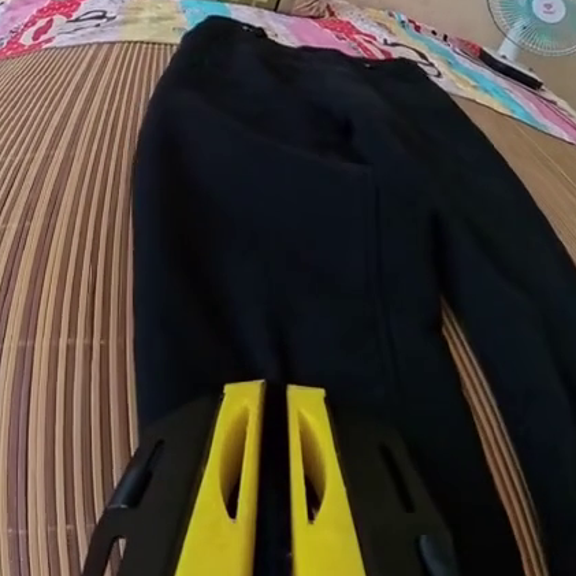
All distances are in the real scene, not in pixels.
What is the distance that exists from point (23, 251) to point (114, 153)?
10.9 cm

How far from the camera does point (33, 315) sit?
0.16 m

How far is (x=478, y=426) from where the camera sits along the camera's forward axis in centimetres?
17.6

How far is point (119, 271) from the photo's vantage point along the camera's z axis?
0.625 ft

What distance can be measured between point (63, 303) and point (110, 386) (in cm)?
5.4

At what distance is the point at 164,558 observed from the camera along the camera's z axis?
5.9cm

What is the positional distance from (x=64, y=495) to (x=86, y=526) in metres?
0.01

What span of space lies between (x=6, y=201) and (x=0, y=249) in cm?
5.0

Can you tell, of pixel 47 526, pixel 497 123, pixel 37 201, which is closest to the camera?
pixel 47 526

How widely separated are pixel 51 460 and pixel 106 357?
1.96 inches

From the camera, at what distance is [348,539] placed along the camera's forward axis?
0.07 m

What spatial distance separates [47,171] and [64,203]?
4.7 centimetres

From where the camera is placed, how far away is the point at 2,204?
21.1cm

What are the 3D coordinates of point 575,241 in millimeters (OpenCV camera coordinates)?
(315, -71, 369)

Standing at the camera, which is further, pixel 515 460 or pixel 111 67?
pixel 111 67

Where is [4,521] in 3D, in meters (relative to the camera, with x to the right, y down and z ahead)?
(-0.106, 0.078, 0.100)

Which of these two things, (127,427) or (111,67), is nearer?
(127,427)

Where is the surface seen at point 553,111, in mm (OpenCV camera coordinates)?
(694, -520, 877)

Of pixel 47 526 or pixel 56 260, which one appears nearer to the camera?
pixel 47 526

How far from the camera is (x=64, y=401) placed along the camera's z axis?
137mm

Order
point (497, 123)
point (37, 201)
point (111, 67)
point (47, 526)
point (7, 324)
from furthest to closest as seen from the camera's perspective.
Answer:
point (497, 123)
point (111, 67)
point (37, 201)
point (7, 324)
point (47, 526)

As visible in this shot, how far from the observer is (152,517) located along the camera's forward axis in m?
0.07

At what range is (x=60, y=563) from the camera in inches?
3.77
